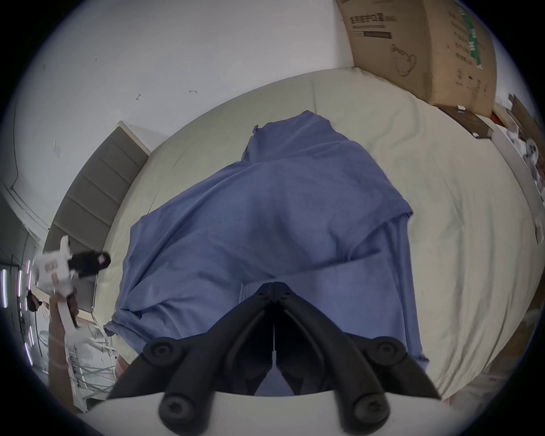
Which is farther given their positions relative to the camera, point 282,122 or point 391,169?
point 282,122

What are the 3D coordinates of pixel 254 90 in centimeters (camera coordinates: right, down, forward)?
(-9.5, -66.4, 66.6)

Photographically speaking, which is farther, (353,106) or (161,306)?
(353,106)

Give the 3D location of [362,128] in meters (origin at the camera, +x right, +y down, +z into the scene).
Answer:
(0.178, -0.179, 0.257)

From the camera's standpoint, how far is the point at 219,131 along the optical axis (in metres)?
0.482

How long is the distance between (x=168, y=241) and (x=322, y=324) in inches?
12.27

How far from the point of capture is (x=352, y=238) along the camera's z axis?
16.6 cm

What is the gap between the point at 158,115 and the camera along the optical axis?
72.7cm

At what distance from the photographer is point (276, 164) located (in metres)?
0.266

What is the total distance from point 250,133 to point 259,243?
31.2cm

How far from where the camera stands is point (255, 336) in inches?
2.63

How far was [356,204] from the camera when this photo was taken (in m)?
0.185

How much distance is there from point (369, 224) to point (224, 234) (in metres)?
0.199

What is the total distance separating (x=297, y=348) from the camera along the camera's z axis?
6.6 centimetres

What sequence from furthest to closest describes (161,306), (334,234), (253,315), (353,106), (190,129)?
(190,129) → (353,106) → (161,306) → (334,234) → (253,315)

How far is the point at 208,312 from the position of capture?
0.181 m

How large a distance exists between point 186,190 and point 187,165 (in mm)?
145

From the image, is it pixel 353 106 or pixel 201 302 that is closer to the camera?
pixel 201 302

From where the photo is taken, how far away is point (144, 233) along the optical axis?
12.74 inches

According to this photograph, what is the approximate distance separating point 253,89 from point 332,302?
0.953 m

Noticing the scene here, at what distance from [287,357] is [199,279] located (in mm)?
173

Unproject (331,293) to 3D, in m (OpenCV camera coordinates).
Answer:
(0.060, 0.077, 0.146)

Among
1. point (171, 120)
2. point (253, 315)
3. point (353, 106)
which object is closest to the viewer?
point (253, 315)
